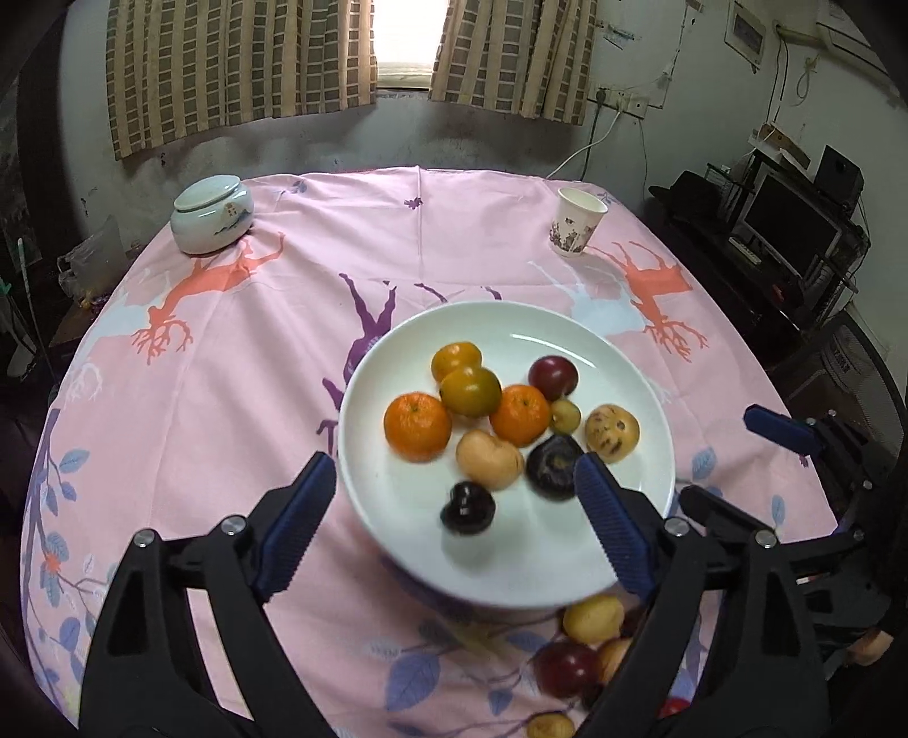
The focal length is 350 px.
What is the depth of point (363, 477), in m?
0.211
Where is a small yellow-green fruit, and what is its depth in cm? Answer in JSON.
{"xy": [565, 416], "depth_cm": 25.4}
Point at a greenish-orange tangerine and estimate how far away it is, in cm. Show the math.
Location: (470, 392)
Edges: (444, 404), (498, 380)
Apparent span = sqrt((498 - 444)^2 + (404 - 380)^2) = 59 px
Real span ≈ 4.0 cm
Depth = focal length * real span / apparent span = 350 * 4.0 / 59 = 23.7 cm
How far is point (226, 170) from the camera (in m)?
0.838
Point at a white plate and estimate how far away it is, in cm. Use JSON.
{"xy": [625, 364], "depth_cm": 29.2}
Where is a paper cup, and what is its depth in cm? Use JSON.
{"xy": [576, 230], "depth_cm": 42.5}
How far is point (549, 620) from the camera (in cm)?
17.7
